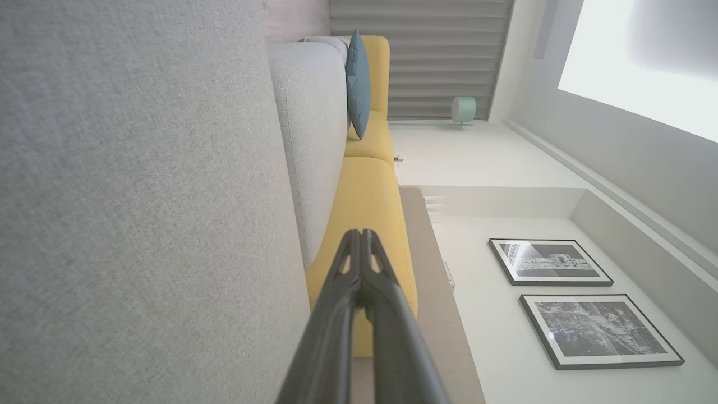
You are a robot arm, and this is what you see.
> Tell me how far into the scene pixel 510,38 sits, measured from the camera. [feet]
10.3ft
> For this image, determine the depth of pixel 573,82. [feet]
7.7ft
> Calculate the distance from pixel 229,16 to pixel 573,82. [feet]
10.1ft
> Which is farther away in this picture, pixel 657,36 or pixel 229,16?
pixel 657,36
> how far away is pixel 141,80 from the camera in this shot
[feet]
0.5ft
